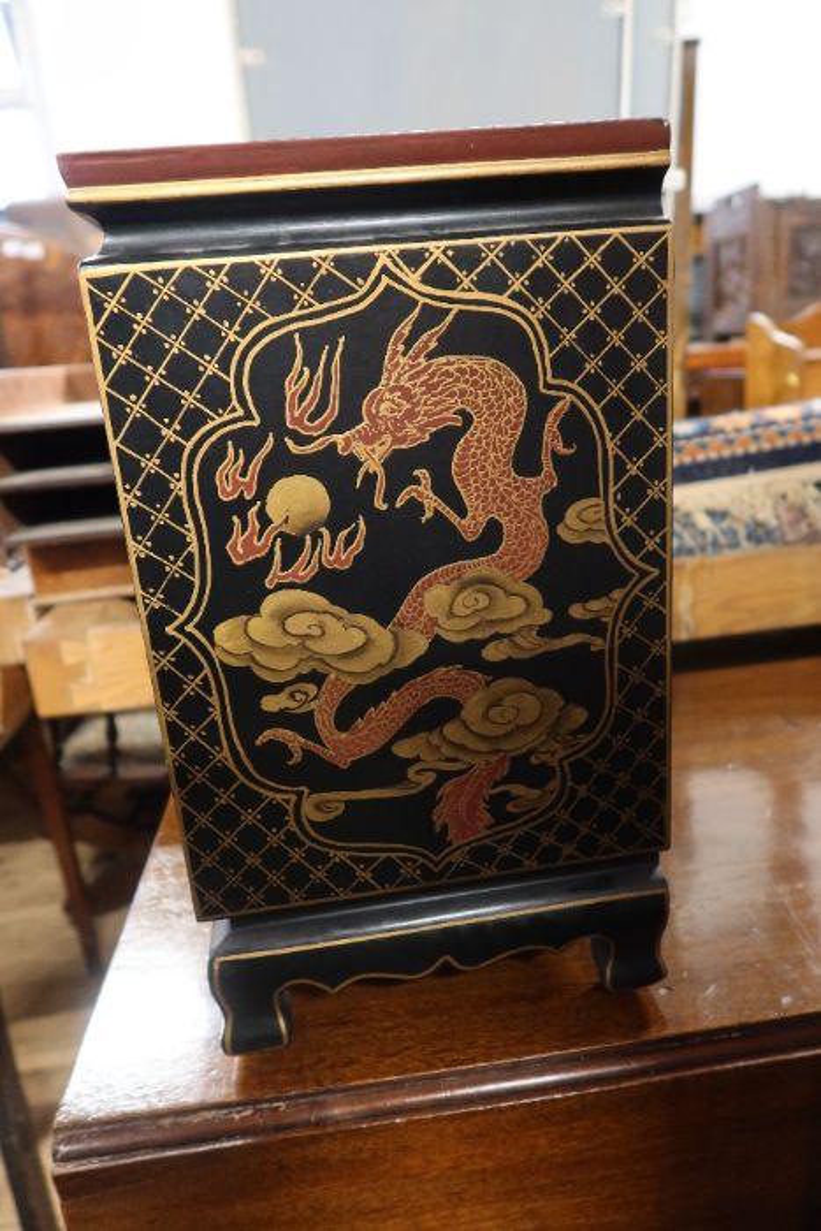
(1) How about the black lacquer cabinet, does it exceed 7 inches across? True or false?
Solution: true
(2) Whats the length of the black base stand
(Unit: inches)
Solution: around 11.0 inches
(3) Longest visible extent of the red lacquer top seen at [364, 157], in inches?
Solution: around 11.2 inches
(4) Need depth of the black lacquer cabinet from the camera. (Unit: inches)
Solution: around 24.0 inches
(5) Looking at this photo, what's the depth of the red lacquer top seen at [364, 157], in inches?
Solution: around 21.6 inches
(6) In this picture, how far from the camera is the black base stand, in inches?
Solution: around 27.6 inches
